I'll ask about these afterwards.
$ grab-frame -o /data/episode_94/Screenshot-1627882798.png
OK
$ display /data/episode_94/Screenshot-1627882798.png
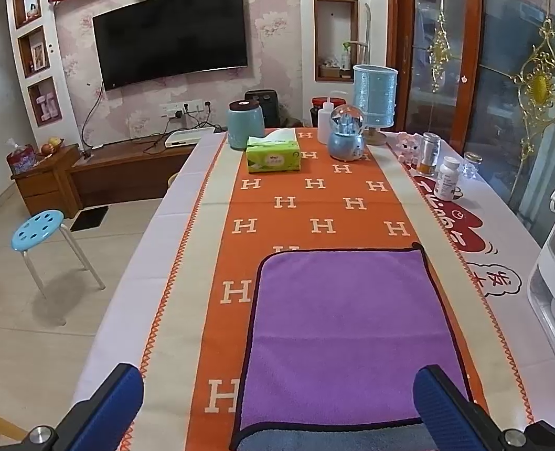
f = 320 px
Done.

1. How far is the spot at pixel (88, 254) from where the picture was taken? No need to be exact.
180cm
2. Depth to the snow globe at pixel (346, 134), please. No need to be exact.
84cm
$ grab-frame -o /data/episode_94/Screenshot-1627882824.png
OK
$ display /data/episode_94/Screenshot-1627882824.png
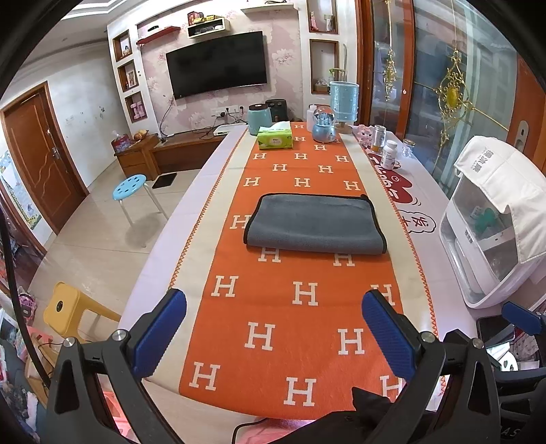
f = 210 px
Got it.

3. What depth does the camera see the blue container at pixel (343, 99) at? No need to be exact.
76cm
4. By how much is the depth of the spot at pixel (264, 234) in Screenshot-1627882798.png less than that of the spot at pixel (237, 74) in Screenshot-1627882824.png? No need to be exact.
113cm
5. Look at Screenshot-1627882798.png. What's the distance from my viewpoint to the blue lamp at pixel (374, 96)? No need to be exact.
88cm
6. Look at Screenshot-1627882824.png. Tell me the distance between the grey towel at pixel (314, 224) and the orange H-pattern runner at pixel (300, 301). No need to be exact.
18cm
